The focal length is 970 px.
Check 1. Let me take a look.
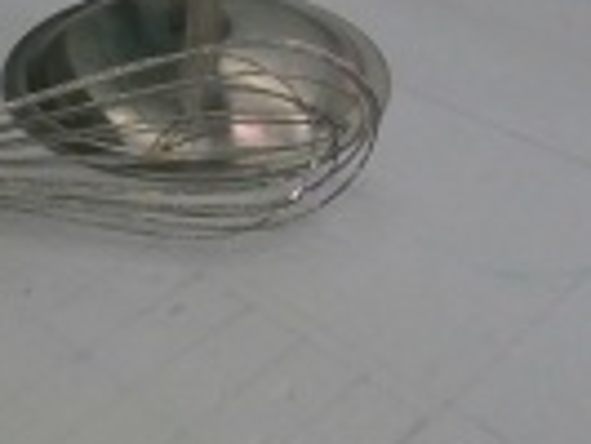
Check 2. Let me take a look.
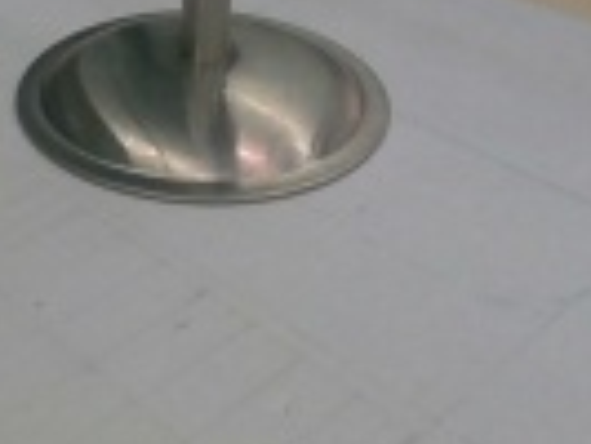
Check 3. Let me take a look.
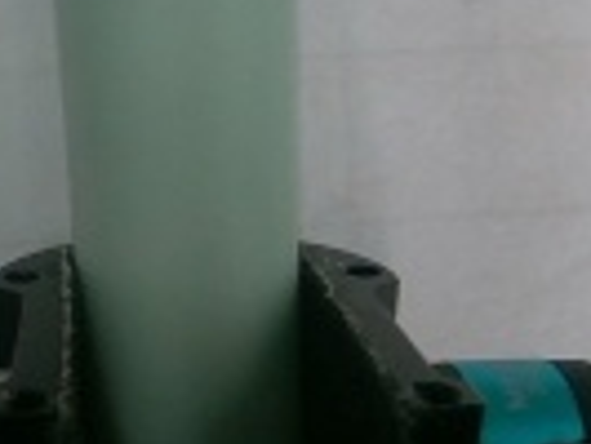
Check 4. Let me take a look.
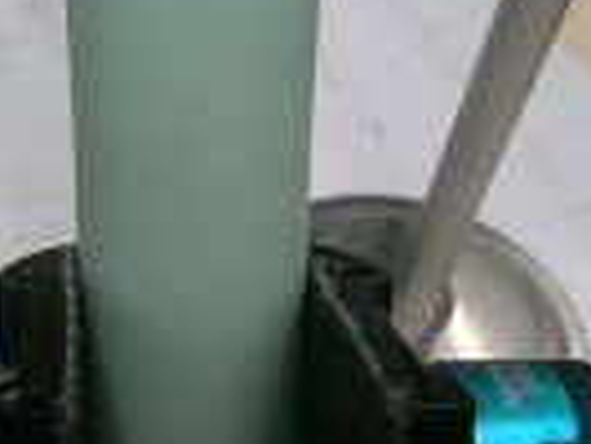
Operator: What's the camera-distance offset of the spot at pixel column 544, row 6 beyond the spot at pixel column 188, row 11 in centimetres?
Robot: 20.7 cm.
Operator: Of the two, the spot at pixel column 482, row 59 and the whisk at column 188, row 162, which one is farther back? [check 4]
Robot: The spot at pixel column 482, row 59.
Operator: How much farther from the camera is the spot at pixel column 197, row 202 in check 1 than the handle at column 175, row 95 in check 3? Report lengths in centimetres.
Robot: 23.7 cm.
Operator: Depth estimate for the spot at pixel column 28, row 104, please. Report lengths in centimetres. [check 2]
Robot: 37.7 cm.
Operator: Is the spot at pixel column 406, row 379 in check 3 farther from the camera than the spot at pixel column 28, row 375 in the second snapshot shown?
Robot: No.
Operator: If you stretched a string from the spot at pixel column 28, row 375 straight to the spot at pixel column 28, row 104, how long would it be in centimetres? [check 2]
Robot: 14.7 cm.
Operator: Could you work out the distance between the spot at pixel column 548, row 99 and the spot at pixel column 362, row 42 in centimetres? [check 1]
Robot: 7.3 cm.
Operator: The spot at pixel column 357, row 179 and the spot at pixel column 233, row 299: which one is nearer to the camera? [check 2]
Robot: The spot at pixel column 233, row 299.
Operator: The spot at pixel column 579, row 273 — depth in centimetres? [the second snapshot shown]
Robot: 33.1 cm.
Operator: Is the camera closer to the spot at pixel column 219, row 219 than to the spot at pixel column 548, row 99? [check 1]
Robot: Yes.
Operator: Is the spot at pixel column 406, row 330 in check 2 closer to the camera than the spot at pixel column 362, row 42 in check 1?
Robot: Yes.
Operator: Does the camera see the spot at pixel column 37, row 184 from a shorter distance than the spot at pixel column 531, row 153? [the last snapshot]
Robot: Yes.
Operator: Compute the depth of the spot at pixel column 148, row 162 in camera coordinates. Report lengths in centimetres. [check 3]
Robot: 7.9 cm.
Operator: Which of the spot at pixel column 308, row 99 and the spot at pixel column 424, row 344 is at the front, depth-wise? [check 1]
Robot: The spot at pixel column 424, row 344.
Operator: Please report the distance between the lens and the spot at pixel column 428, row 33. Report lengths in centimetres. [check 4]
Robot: 55.6 cm.
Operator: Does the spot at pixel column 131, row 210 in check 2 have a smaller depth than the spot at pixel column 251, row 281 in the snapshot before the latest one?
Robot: No.
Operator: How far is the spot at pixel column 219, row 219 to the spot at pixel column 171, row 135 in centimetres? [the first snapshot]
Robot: 4.6 cm.
